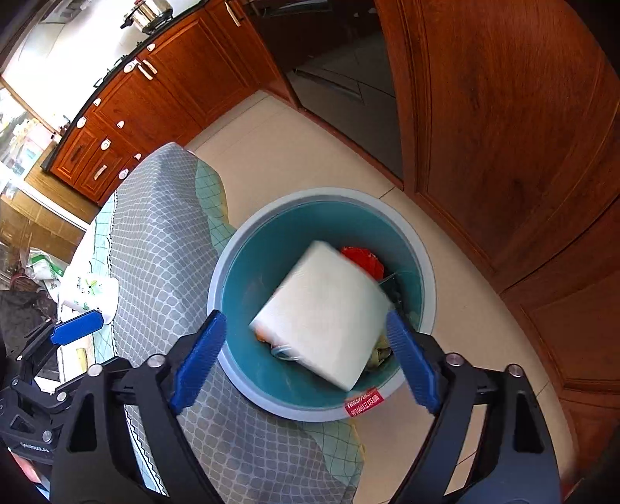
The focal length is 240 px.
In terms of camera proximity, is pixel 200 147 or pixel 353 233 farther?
pixel 200 147

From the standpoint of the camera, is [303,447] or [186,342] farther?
[303,447]

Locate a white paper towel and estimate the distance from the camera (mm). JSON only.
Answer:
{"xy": [323, 314], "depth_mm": 270}

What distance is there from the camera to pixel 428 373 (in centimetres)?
6.6

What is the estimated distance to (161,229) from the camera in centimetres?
26.3

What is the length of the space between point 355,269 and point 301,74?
0.660m

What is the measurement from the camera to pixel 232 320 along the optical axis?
265 mm

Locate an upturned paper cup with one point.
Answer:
[90, 291]

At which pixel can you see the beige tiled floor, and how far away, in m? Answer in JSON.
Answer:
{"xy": [294, 147], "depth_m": 0.936}

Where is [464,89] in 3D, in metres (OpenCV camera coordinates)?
(0.200, -0.203, 0.199)

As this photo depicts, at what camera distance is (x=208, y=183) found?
0.499m

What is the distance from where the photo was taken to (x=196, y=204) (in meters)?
0.393

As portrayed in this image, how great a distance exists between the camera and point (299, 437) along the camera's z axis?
19.0 cm

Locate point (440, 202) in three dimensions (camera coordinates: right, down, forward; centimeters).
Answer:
(30.0, -10.7, 47.0)

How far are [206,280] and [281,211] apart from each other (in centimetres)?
12.5

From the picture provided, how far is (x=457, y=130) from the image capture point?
0.889 feet

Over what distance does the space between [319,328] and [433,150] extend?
36.1 centimetres

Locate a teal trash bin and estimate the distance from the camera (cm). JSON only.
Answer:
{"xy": [248, 271], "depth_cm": 29.6}

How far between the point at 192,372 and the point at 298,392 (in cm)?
19.2

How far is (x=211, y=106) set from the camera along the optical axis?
110.1cm

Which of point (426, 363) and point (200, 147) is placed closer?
point (426, 363)
